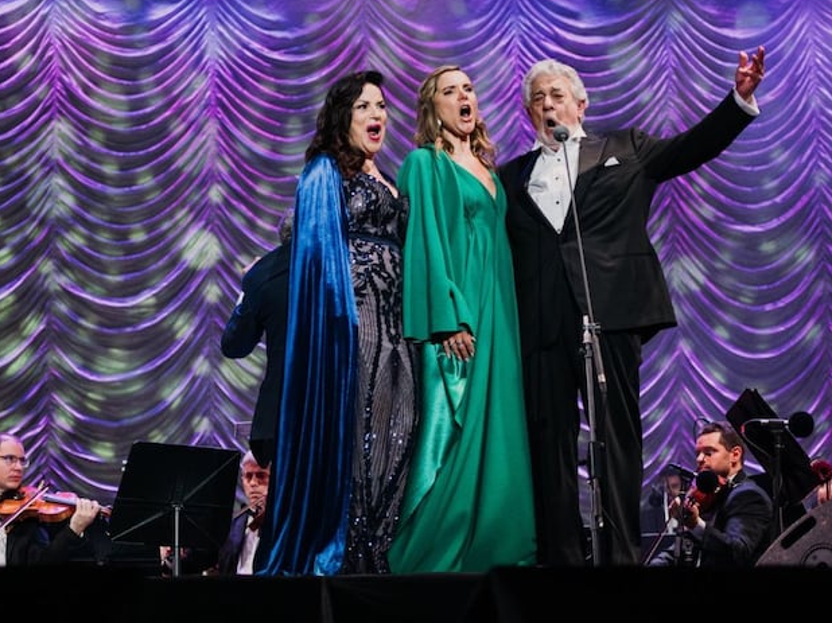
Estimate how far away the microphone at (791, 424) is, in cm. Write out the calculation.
Edge pixels: (742, 424), (815, 424)
Physical size parallel to the image plane ≈ 33.9 cm
Apparent size = 815 − 742 = 73 px
Focal length ≈ 1190 px
Depth = focal length × physical size / apparent size = 1190 × 33.9 / 73 = 552.6 cm
